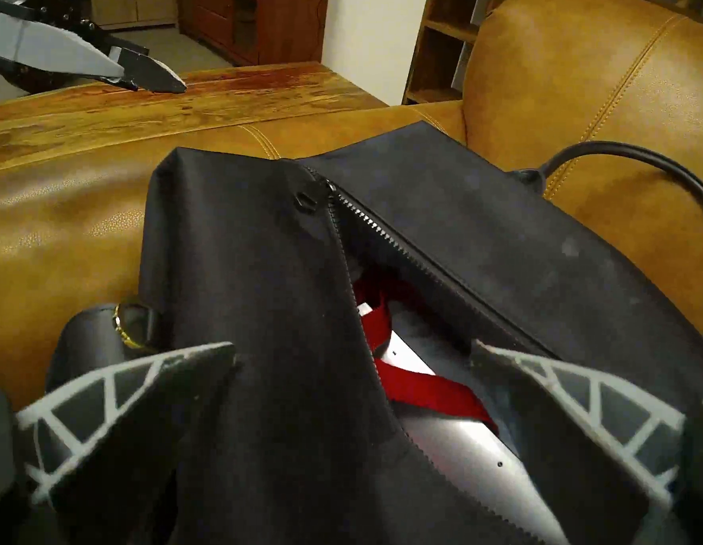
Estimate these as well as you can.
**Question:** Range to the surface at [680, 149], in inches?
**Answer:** Approximately 14.1 inches.

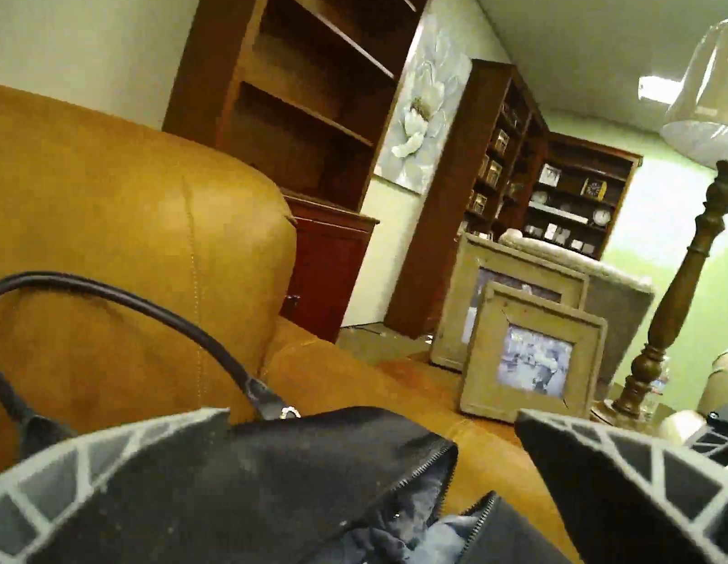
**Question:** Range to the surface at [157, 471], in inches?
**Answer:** Approximately 3.3 inches.

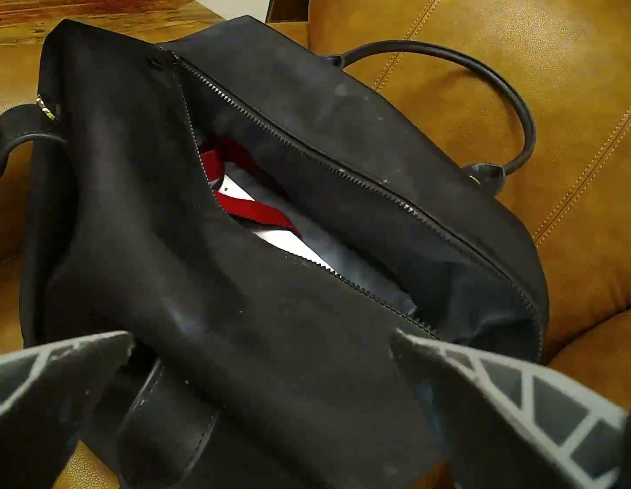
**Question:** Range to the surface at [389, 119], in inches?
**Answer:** Approximately 12.2 inches.

